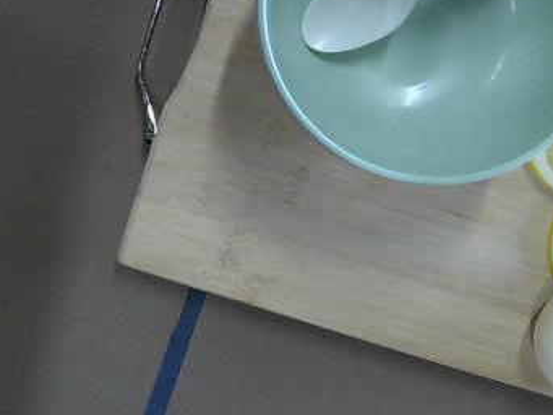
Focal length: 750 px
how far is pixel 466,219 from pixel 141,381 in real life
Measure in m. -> ~0.178 meters
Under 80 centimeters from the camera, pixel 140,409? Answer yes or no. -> Yes
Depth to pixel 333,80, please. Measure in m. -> I'd say 0.333 meters.
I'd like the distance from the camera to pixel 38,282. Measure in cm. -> Close to 36.3 centimeters.
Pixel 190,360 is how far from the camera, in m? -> I'd estimate 0.378 meters.
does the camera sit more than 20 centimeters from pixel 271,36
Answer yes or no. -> Yes
